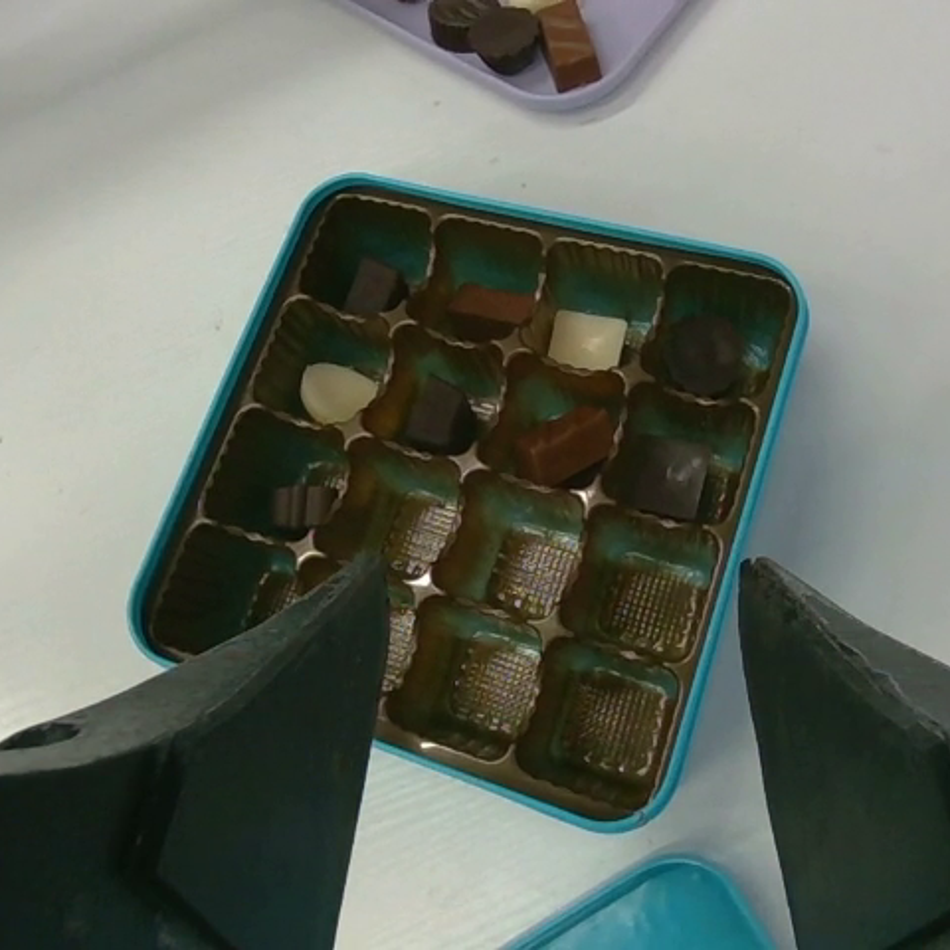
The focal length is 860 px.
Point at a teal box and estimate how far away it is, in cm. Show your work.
Position in the image: (612, 652)
Endpoints: (382, 745), (584, 220)
Span in pixels = √((584 - 382)² + (745 - 220)²) = 563 px
True span ≈ 18.2 cm
Depth = focal length · true span / span in pixels = 860 · 18.2 / 563 = 27.8 cm
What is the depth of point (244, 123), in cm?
39.5
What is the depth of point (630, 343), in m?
0.313
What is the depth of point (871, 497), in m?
0.305
